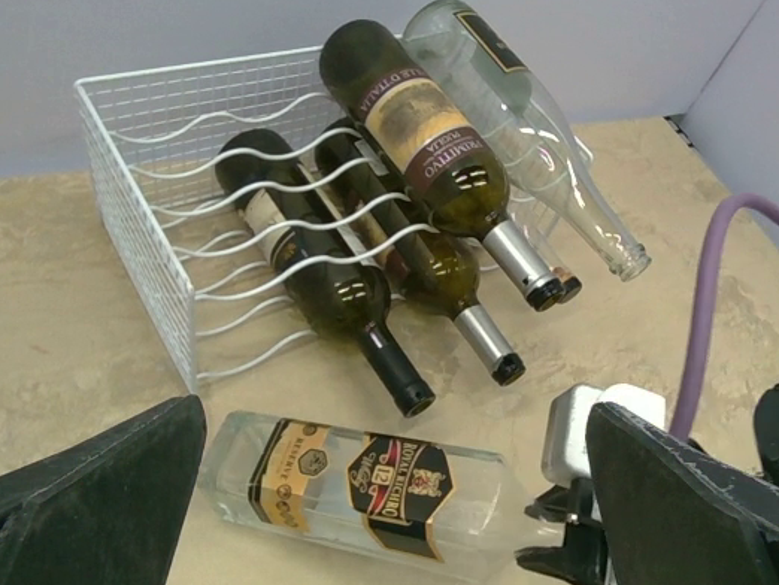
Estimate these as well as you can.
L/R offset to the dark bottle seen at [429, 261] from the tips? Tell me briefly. About 1.0 centimeters to the right.
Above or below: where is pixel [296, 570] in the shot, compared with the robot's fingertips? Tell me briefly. Pixel [296, 570] appears below the robot's fingertips in the shot.
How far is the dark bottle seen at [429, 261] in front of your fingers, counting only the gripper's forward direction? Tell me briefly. Roughly 31.9 centimeters.
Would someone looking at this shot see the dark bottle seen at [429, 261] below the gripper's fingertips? No.
